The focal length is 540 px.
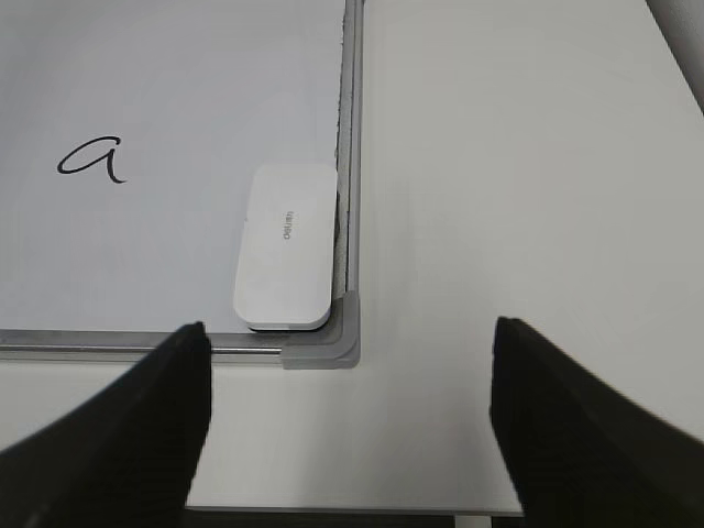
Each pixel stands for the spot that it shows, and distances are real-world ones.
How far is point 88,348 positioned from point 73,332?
0.068 feet

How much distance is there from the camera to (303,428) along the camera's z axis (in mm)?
324

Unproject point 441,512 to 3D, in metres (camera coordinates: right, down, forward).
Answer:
(0.048, 0.147, 0.299)

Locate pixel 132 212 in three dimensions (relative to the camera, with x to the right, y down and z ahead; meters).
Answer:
(-0.169, -0.024, 0.412)

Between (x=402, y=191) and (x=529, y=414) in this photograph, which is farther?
(x=402, y=191)

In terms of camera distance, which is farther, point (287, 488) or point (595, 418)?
point (287, 488)

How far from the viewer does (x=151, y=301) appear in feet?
1.211

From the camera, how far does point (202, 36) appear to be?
0.530 metres

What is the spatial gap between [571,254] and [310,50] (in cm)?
30.3

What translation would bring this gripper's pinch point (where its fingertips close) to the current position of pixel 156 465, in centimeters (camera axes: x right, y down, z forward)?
(-3.1, 1.1, -3.2)

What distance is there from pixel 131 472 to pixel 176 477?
0.022m

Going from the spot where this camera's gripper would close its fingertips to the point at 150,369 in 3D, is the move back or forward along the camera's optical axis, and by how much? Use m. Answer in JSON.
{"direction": "back", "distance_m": 0.027}

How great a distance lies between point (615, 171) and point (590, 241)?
75 millimetres

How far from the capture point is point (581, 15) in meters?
0.539

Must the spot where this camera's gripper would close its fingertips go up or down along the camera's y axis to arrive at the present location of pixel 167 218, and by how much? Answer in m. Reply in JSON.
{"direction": "up", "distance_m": 0.045}

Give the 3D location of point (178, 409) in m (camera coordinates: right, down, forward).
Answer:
(-0.032, 0.030, 0.098)

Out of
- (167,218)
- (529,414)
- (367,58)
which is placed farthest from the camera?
(367,58)

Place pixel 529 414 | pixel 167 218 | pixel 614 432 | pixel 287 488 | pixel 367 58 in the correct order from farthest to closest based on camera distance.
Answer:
pixel 367 58
pixel 167 218
pixel 287 488
pixel 529 414
pixel 614 432

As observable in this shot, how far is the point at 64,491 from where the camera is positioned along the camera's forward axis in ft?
0.205

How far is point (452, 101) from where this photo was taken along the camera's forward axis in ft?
1.560

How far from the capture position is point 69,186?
0.428m

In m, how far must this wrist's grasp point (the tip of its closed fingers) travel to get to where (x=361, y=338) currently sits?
0.236

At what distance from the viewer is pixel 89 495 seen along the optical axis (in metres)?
0.066

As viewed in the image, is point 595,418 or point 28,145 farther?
point 28,145

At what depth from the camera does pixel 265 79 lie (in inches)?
19.40

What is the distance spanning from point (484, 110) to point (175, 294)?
296mm

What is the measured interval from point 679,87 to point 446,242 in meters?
0.270
